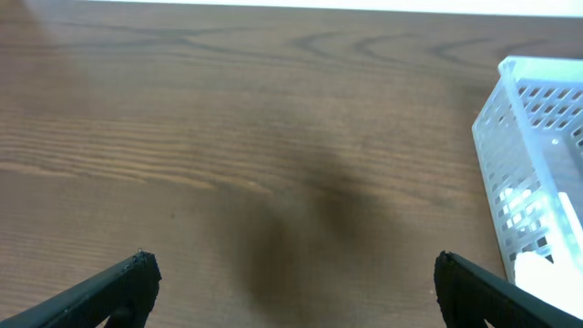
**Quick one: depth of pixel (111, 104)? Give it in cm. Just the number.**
37.9

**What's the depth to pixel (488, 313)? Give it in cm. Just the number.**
7.0

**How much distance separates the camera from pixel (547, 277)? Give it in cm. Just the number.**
21.1

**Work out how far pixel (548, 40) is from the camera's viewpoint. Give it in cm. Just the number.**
43.3

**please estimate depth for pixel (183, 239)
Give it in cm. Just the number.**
28.0

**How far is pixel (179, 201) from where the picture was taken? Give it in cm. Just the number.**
30.2

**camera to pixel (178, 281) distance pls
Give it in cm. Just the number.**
25.9

